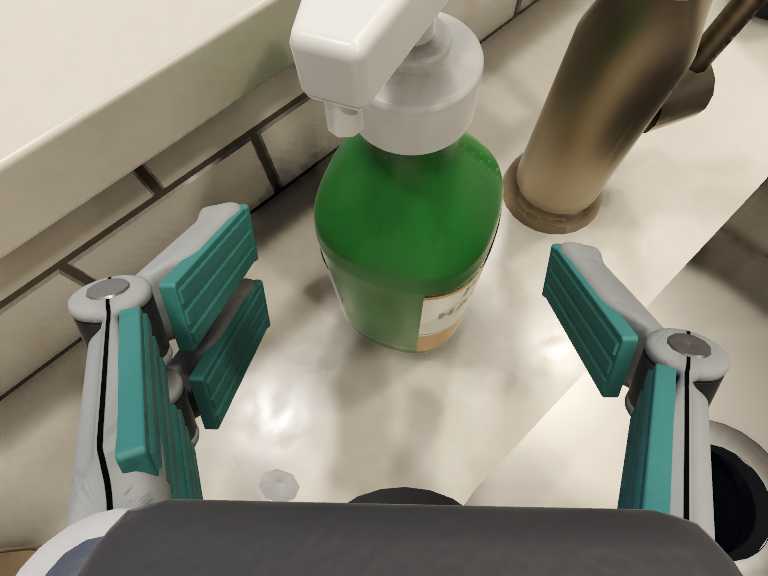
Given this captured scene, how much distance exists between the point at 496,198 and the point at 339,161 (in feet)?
0.166

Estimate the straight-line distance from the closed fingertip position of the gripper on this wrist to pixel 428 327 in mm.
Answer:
48

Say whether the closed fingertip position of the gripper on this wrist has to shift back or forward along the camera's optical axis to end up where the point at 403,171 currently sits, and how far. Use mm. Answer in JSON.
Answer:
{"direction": "back", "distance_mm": 18}

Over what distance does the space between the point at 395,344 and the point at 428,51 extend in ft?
0.462

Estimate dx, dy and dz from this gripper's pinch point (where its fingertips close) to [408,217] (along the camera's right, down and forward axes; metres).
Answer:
(0.001, -0.019, -0.009)

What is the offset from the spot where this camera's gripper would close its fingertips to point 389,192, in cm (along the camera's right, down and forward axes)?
(-0.4, -2.5, -1.2)

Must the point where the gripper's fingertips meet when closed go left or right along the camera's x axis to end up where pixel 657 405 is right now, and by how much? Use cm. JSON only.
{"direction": "right", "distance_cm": 4.3}

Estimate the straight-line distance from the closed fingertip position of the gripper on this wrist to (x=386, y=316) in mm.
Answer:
42

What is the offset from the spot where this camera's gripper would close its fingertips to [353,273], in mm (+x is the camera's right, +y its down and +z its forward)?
(-15, -4, 11)

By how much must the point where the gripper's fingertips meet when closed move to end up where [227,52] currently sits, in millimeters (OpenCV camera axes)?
(-52, -70, 0)

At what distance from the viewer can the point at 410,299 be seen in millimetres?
148

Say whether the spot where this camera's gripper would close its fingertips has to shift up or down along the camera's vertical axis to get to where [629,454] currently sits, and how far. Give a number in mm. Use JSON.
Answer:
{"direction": "down", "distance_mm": 33}

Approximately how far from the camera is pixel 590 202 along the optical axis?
9.31 inches

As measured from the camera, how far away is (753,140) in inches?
10.54

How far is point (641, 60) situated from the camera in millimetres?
153

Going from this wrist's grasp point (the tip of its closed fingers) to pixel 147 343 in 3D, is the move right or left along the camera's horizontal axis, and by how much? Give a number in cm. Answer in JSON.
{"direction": "left", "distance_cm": 4.7}

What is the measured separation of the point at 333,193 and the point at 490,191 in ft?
0.158

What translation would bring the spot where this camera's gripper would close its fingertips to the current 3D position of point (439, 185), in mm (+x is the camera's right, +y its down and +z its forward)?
(10, -27, -13)

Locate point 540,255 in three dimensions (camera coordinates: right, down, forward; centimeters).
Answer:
(8.7, -1.8, 24.4)

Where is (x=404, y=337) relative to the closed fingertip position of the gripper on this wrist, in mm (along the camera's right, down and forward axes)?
(4, 22, 61)
